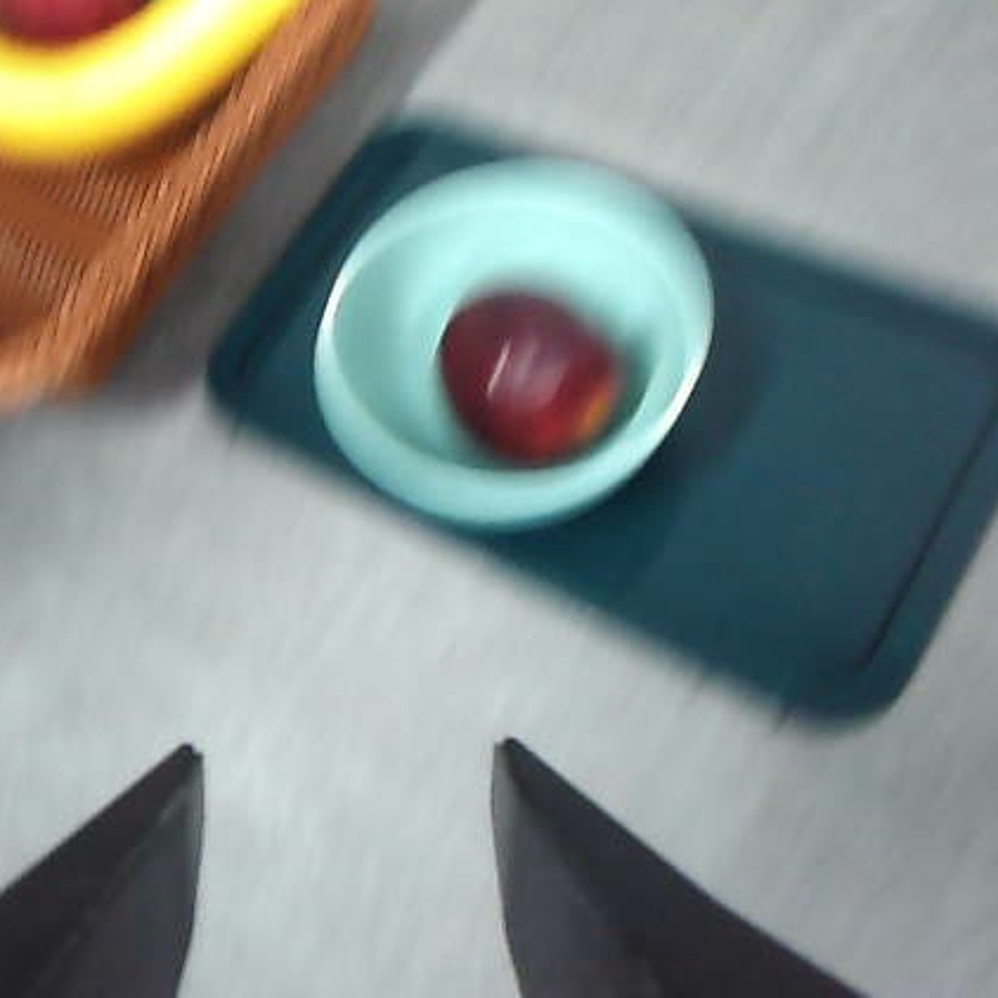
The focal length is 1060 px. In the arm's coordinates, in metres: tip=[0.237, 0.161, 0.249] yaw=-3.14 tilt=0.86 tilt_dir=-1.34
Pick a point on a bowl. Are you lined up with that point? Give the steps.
Bowl: at (381, 393)
Going straight down, the gripper lands at: (525, 947)
Error right in the picture ≈ -0.035 m
Error up in the picture ≈ 0.172 m
Picture right, in the arm's axes = (cos(yaw), sin(yaw)) = (cos(-3.14), sin(-3.14)) = (-1.000, -0.002)
Picture up, in the arm's axes = (-sin(yaw), cos(yaw)) = (0.002, -1.000)
Move = error right · picture right + error up · picture up = -0.035 · (-1.000, -0.002) + 0.172 · (0.002, -1.000) = (0.035, -0.172) m
Goal = tip + move = (0.237, 0.161) + (0.035, -0.172) = (0.272, -0.011) m
Distance to move = √(0.035² + (-0.172)²) = 0.176 m
Lined up (within 0.02 m)? 0.176 ≥ 0.02, so no
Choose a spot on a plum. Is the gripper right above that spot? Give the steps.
Plum: at (526, 374)
Going straight down, the gripper lands at: (525, 947)
Error right in the picture ≈ 0.015 m
Error up in the picture ≈ 0.163 m
Picture right, in the arm's axes = (cos(yaw), sin(yaw)) = (cos(-3.14), sin(-3.14)) = (-1.000, -0.002)
Picture up, in the arm's axes = (-sin(yaw), cos(yaw)) = (0.002, -1.000)
Move = error right · picture right + error up · picture up = 0.015 · (-1.000, -0.002) + 0.163 · (0.002, -1.000) = (-0.015, -0.163) m
Goal = tip + move = (0.237, 0.161) + (-0.015, -0.163) = (0.222, -0.002) m
Distance to move = √((-0.015)² + (-0.163)²) = 0.164 m
Lined up (within 0.02 m)? 0.164 ≥ 0.02, so no
